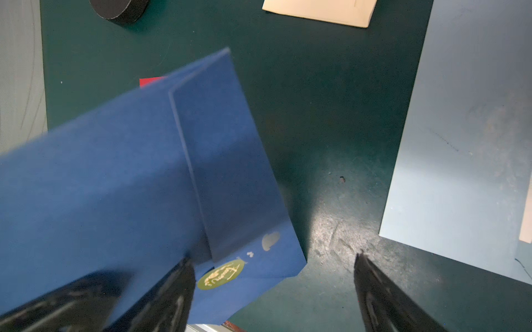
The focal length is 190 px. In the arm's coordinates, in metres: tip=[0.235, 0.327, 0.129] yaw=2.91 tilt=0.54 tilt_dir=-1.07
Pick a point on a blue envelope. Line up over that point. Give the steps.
Blue envelope: at (115, 187)
Going straight down, the gripper lands at: (311, 206)
Gap right in the picture: about -0.038 m
Gap up in the picture: about 0.044 m
Picture right, in the arm's axes = (cos(yaw), sin(yaw)) = (cos(2.91), sin(2.91)) = (-0.973, 0.230)
Picture up, in the arm's axes = (-sin(yaw), cos(yaw)) = (-0.230, -0.973)
Move = gap right * picture right + gap up * picture up = -0.038 * (-0.973, 0.230) + 0.044 * (-0.230, -0.973) = (0.027, -0.052) m
Goal = tip + move = (0.235, 0.327) + (0.027, -0.052) = (0.262, 0.275) m
Distance to move = sqrt(0.027^2 + (-0.052)^2) = 0.059 m
Lined up before moving (within 0.02 m)? 0.059 >= 0.02, so no
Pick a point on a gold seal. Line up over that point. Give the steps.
Gold seal: at (220, 274)
Going straight down, the gripper lands at: (311, 206)
Gap right in the picture: about -0.041 m
Gap up in the picture: about -0.021 m
Picture right, in the arm's axes = (cos(yaw), sin(yaw)) = (cos(2.91), sin(2.91)) = (-0.973, 0.230)
Picture up, in the arm's axes = (-sin(yaw), cos(yaw)) = (-0.230, -0.973)
Move = gap right * picture right + gap up * picture up = -0.041 * (-0.973, 0.230) + (-0.021) * (-0.230, -0.973) = (0.045, 0.011) m
Goal = tip + move = (0.235, 0.327) + (0.045, 0.011) = (0.280, 0.338) m
Distance to move = sqrt(0.045^2 + 0.011^2) = 0.046 m
Lined up before moving (within 0.02 m)? 0.046 >= 0.02, so no
